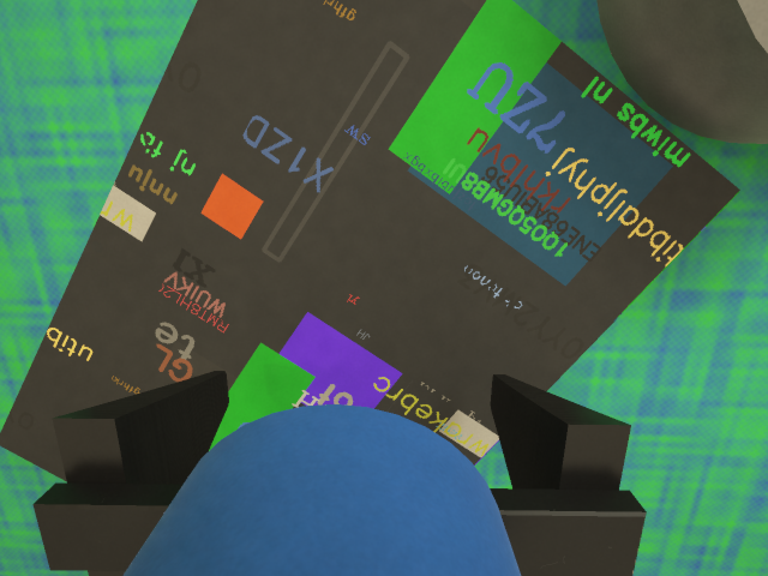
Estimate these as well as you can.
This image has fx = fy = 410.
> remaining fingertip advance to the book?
0.012 m more.
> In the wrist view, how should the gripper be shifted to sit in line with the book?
Slide 0.002 m to the right and 0.049 m up.
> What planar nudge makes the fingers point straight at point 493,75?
The move is 0.036 m to the right and 0.087 m up.
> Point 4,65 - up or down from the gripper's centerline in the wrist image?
Direction: up.
